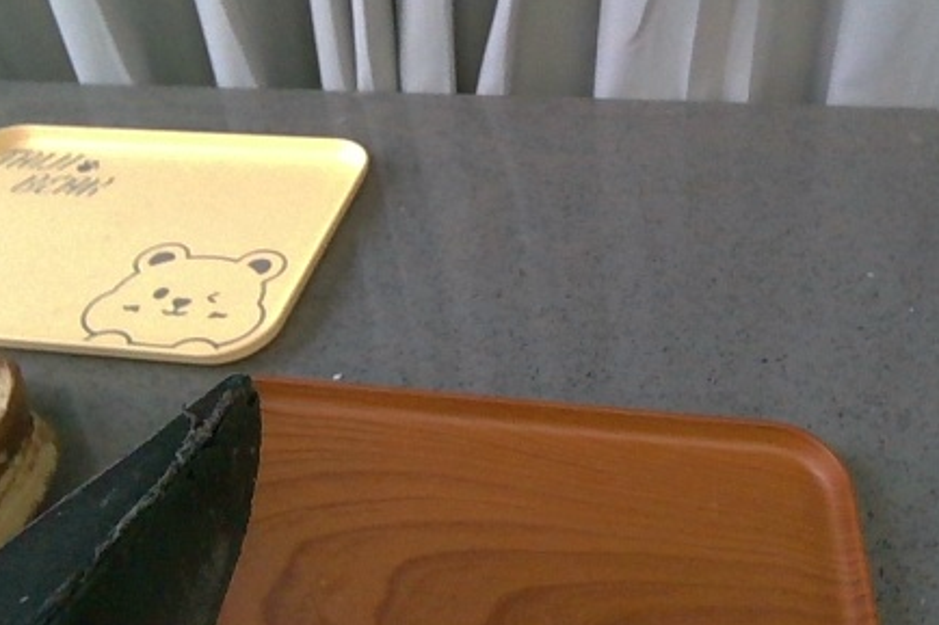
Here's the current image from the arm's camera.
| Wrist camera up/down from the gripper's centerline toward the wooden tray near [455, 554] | down |
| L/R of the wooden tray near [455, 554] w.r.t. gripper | left |
